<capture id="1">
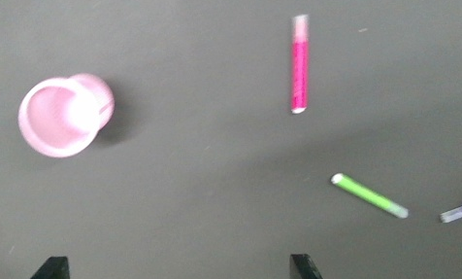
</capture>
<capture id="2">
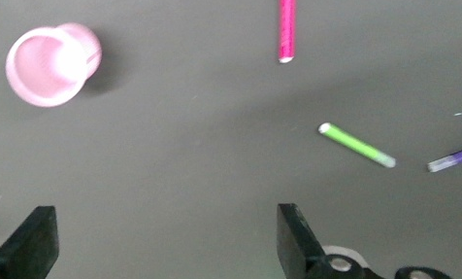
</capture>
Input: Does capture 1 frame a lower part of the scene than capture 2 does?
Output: no
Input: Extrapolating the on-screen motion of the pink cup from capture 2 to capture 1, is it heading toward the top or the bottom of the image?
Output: the bottom
